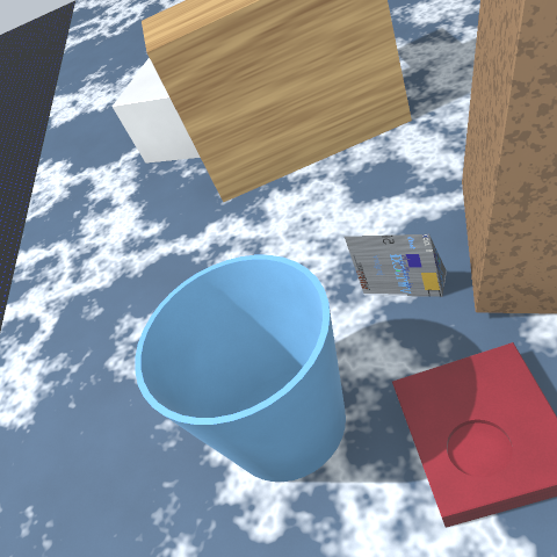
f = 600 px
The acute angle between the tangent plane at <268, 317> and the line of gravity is 10°.
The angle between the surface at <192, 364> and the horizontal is 80°.
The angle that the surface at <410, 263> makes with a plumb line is 0°.
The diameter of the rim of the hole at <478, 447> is 1.1 in.
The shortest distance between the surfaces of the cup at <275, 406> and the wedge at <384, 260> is 2.0 in.
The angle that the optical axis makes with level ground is 43°.
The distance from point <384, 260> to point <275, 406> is 5.2 in.
